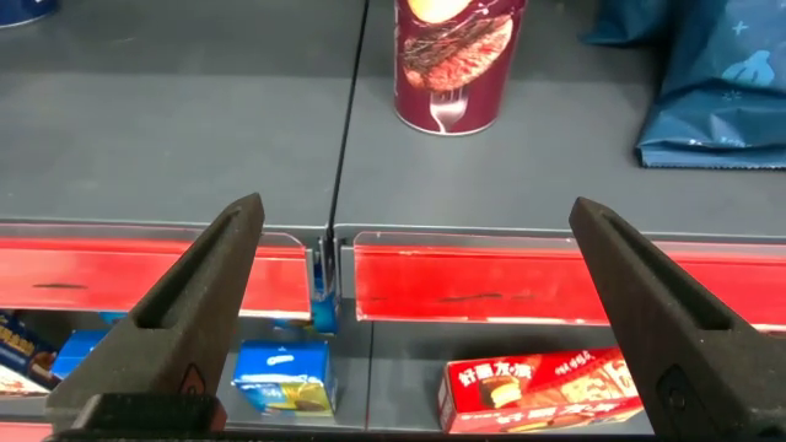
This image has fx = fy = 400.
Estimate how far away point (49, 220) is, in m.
0.210
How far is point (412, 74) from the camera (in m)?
0.232
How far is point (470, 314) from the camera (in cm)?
21.2
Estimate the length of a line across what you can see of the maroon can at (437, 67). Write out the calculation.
True size: about 6.6 cm
Edge pixels: (396, 67), (509, 67)
Size in the image = 509 - 396 = 113 px
